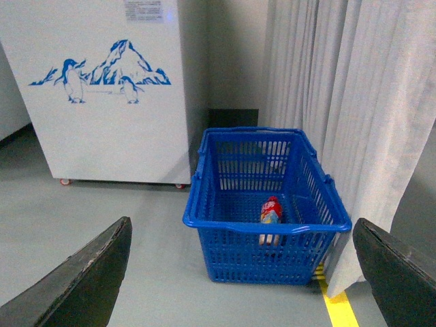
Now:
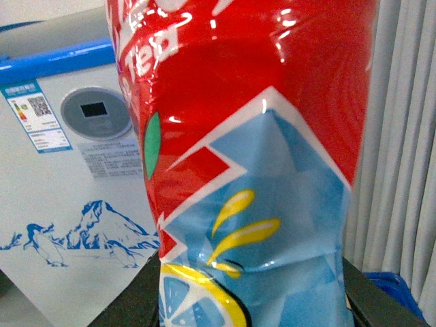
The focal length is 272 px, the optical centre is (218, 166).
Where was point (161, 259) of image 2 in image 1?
moved
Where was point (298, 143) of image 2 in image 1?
out of view
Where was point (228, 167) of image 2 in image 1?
out of view
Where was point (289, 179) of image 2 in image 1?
out of view
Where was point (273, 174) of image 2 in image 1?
out of view
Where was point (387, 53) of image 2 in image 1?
out of view
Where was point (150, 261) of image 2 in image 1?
on the gripper
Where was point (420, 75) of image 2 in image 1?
out of view
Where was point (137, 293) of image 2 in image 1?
on the gripper
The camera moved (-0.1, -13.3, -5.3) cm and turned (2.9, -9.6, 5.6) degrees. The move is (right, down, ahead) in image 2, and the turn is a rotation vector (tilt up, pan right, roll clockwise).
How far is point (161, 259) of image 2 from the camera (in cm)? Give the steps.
Match in image 1: it moved, so can't triangulate
Estimated depth ≈ 7.2 cm
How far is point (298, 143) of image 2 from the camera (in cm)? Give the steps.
Match in image 1: out of view, so can't triangulate
Estimated depth ≈ 6.4 cm
